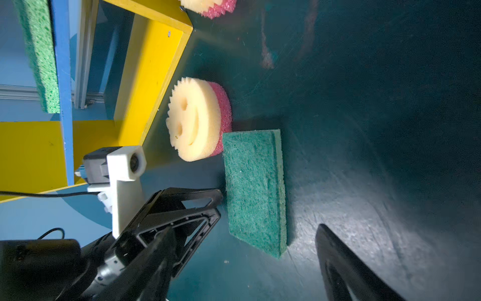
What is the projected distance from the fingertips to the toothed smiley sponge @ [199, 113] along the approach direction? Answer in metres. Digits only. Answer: 0.127
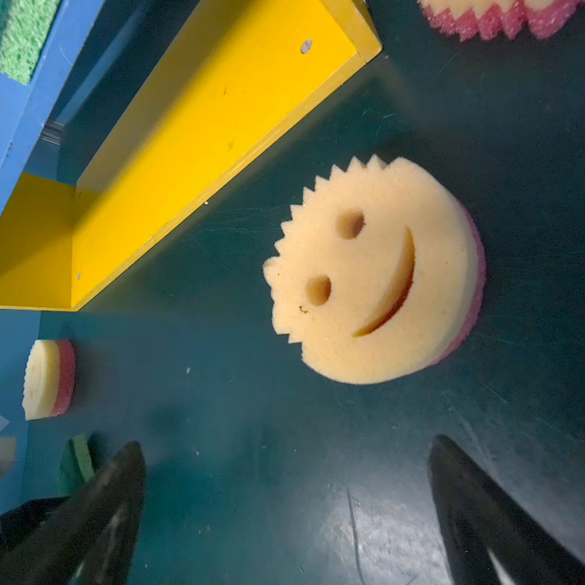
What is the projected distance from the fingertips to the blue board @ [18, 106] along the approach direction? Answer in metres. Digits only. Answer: 0.168
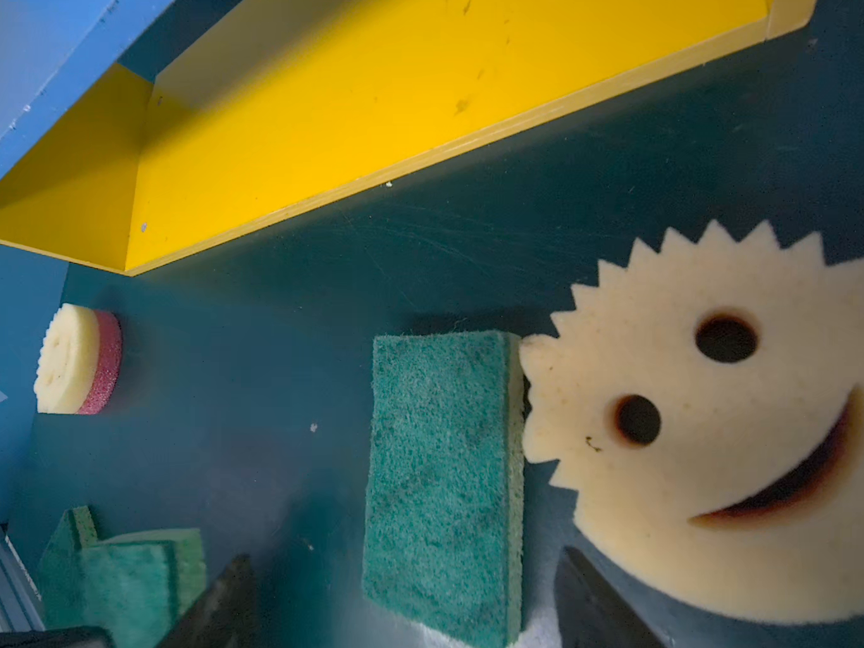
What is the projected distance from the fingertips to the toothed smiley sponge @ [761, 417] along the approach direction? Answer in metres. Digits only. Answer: 0.028
